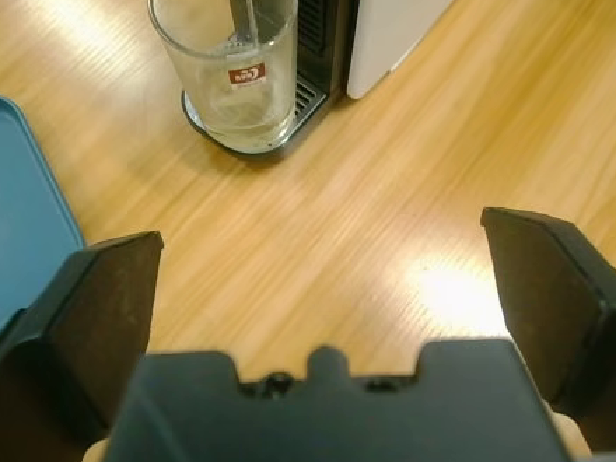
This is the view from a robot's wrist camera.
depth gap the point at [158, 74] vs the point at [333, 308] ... 5.9 cm.
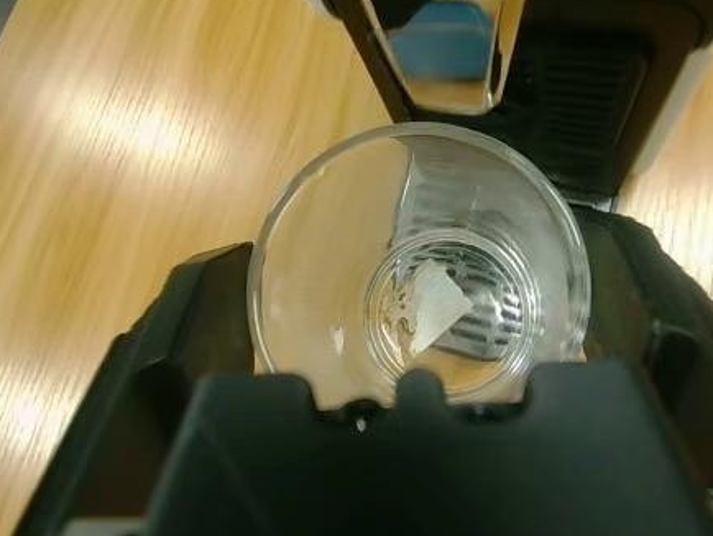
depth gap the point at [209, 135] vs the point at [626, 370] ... 22.9 cm.
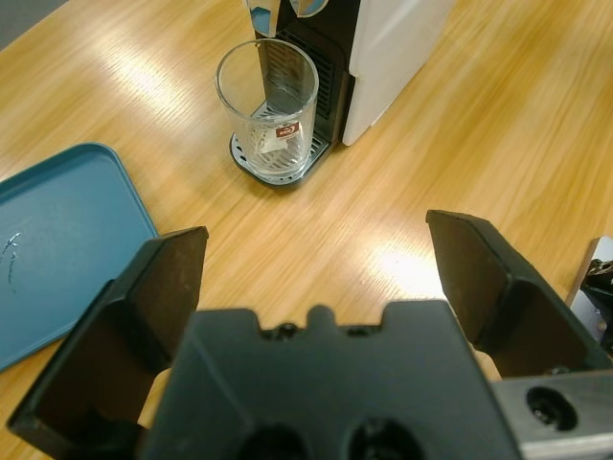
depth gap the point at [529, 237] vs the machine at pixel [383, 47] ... 9.3 cm.
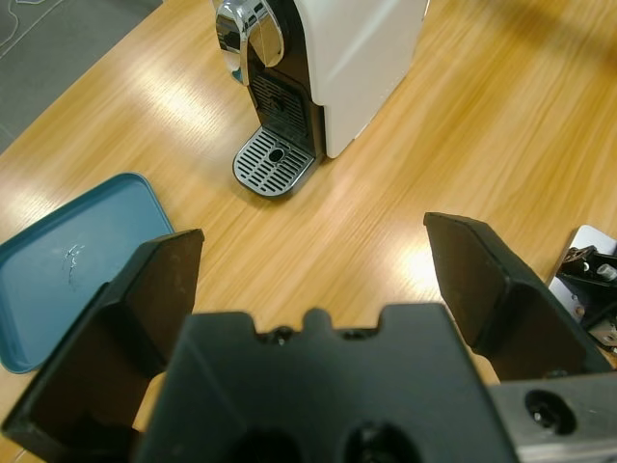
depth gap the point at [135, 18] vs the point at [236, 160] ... 124.5 cm.
